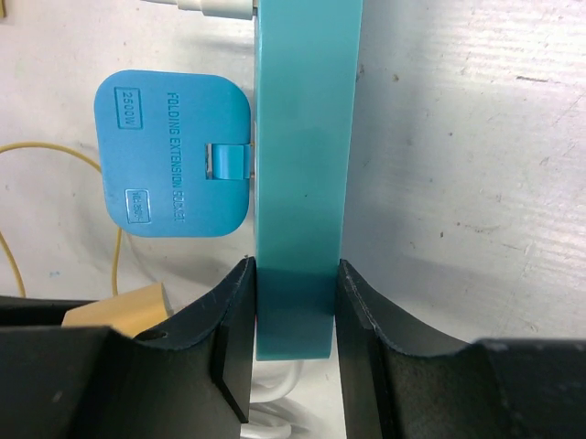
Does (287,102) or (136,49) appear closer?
(287,102)

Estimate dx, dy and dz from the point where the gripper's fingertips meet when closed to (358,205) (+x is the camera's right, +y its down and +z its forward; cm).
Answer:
(2.8, -2.7, 1.6)

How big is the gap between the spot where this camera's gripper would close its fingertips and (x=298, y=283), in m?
0.01

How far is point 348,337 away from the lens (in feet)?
0.33

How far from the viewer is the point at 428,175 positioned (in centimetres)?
14.8

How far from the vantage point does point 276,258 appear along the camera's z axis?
13.1cm

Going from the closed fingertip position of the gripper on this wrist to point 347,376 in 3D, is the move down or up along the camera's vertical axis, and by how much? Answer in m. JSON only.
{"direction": "down", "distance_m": 0.026}

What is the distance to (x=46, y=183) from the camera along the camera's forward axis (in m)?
0.27

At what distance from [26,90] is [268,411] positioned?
27.4 cm

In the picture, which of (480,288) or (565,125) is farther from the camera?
(480,288)

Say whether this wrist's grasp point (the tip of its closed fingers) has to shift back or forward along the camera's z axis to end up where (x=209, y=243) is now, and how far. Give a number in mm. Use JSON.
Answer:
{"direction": "forward", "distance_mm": 63}

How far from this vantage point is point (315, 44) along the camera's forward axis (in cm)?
11.0

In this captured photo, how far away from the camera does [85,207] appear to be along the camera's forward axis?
255mm

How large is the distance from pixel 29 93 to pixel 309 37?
236 mm

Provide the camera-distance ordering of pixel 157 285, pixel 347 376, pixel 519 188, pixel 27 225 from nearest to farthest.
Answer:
pixel 347 376
pixel 519 188
pixel 157 285
pixel 27 225

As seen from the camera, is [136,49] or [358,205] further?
[136,49]

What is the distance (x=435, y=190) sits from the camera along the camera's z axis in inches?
5.87

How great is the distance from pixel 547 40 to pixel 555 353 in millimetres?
129

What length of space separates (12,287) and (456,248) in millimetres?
395

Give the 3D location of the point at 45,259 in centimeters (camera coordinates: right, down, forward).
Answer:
(-21.5, 2.9, 30.0)

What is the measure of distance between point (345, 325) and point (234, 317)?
35 mm

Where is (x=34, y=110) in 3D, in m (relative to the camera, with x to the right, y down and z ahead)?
(-0.186, -0.081, 0.249)

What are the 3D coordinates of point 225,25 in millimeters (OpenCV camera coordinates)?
(-35, -94, 168)

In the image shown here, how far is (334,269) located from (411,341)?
2.67 inches

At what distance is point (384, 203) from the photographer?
160mm

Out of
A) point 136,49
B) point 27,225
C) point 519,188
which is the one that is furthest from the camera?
point 27,225

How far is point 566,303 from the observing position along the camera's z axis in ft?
0.46
